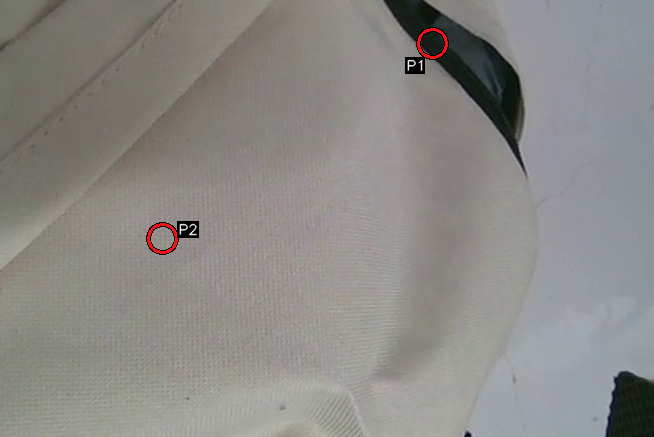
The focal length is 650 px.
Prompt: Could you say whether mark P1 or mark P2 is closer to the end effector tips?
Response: mark P2

